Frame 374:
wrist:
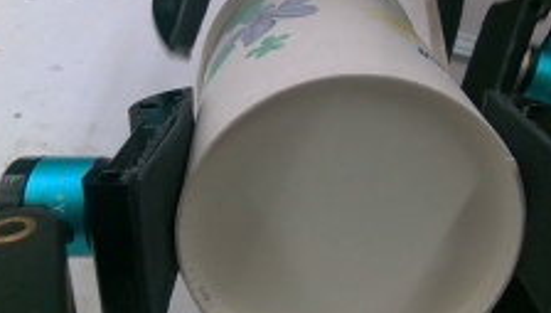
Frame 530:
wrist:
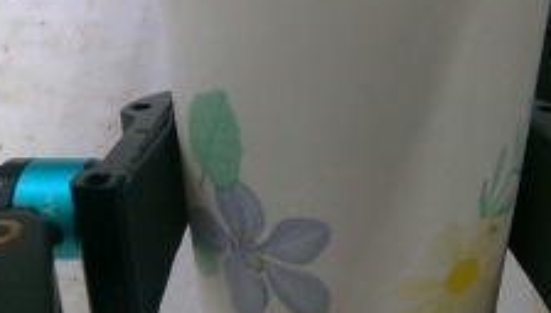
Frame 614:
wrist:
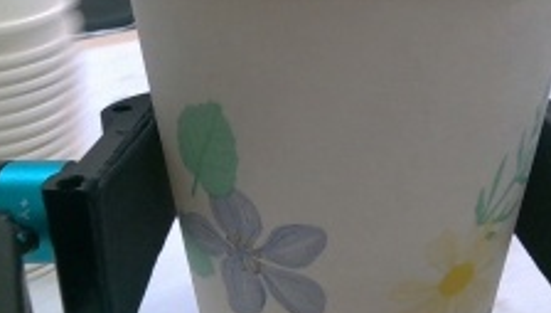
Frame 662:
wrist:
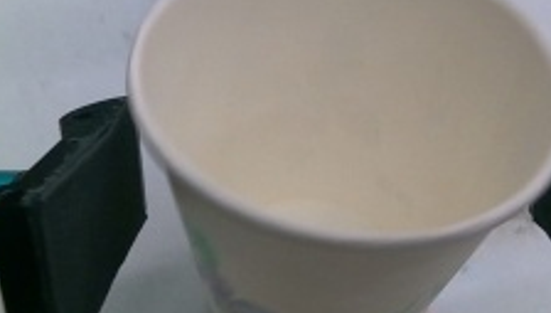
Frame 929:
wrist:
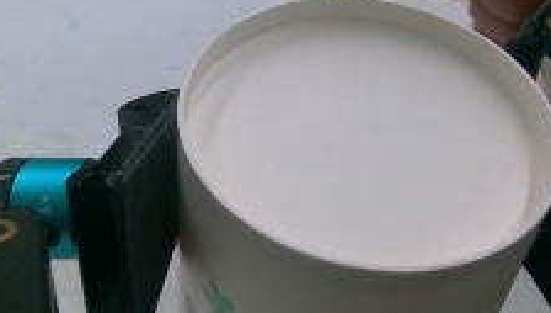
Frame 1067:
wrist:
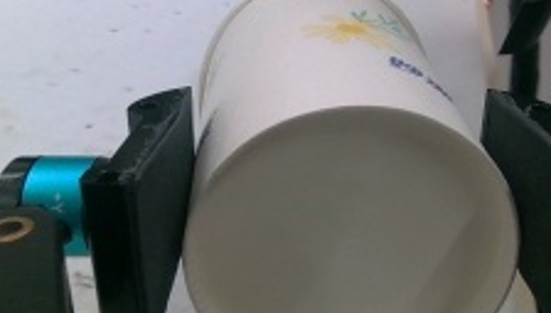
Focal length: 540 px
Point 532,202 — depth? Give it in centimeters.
I'd say 8.4 cm.
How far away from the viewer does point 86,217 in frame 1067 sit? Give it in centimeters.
7.4 cm, roughly.
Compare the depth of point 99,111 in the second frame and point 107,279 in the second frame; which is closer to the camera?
Point 107,279 in the second frame is the nearer one.
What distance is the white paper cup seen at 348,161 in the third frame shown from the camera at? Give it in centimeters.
Looks like 6.6 cm.
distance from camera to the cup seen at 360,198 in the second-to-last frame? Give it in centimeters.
Its depth is about 7.8 cm.
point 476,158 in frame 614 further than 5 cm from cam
yes
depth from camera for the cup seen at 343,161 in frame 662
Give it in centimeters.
Estimated at 14.4 cm.
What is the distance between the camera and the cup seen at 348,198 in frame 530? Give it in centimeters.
6.8 cm from the camera.
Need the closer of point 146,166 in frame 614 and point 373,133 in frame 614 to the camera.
Point 373,133 in frame 614 is nearer.
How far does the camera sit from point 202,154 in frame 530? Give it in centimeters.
Maybe 7.8 cm.
